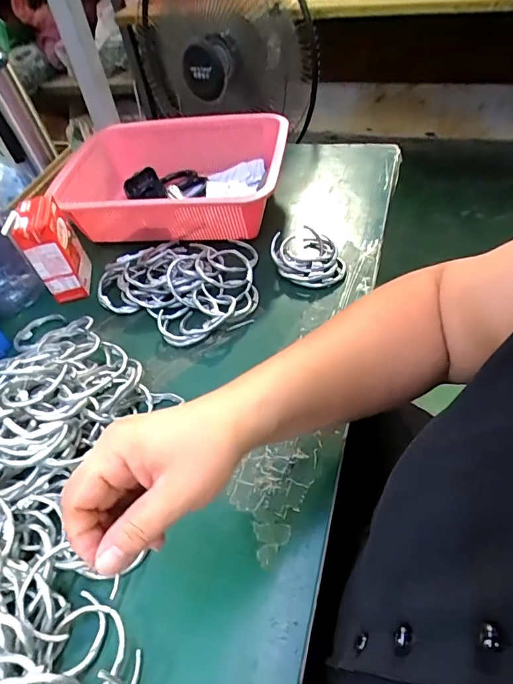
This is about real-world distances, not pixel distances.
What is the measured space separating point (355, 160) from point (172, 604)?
2.025ft

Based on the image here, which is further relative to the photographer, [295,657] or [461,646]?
[295,657]

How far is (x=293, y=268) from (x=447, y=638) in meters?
0.398

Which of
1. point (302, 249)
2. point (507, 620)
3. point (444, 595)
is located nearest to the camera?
point (507, 620)

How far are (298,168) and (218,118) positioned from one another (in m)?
0.134

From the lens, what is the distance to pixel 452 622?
0.170m

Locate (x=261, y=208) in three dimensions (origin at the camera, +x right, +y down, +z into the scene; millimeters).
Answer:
(6, -156, 517)

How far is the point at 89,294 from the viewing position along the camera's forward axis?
54.9 cm

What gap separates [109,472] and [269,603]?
165 mm

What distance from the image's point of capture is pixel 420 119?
6.660ft

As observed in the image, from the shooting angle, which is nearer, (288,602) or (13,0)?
(288,602)

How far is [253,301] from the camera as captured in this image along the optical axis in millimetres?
497

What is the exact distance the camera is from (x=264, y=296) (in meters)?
0.511

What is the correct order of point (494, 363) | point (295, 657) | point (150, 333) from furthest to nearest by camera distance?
point (150, 333), point (295, 657), point (494, 363)

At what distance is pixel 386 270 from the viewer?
1705 millimetres

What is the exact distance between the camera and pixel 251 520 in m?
0.350

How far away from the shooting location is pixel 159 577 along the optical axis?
1.070 feet

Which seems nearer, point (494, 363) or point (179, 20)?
point (494, 363)

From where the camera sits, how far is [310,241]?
55.1cm

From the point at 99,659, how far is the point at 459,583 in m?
0.252

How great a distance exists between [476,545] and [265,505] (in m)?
0.202

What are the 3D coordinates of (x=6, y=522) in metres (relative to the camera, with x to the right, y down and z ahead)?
(-0.186, 0.135, 0.328)

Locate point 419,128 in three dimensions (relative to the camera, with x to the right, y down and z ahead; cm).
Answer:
(75.0, -98.2, 205.3)
